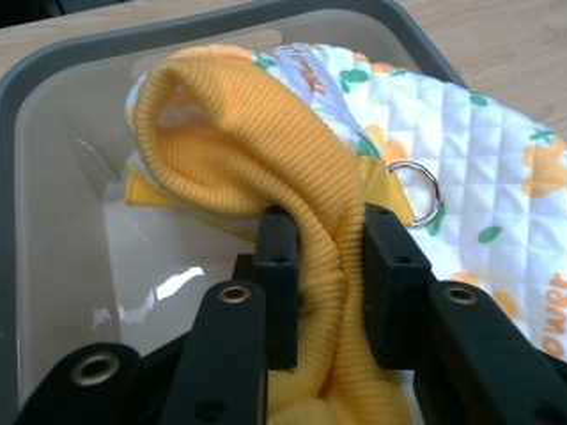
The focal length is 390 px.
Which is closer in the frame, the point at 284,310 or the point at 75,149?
the point at 284,310

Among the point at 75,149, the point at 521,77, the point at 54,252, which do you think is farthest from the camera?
the point at 521,77

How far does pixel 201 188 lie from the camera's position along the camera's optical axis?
0.097m

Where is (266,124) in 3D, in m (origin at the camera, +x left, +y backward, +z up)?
(0.004, -0.086, 0.020)

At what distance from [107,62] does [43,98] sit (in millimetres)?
34

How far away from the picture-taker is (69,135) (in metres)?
0.201

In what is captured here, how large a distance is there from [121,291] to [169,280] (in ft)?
0.086

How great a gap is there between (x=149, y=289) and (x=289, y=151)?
0.157m

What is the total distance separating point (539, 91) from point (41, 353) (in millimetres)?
344

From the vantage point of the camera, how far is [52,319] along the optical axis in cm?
14.5

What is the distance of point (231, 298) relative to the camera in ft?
0.234

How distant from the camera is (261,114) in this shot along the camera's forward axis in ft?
0.280

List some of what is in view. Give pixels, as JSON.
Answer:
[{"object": "small metal ring", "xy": [415, 188]}]

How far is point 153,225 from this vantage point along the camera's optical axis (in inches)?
9.04

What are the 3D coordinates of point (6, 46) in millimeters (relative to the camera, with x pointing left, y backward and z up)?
(225, -312, 135)

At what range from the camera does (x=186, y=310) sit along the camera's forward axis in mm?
209

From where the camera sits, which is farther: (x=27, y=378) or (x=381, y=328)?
(x=27, y=378)

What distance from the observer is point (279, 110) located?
8.6cm
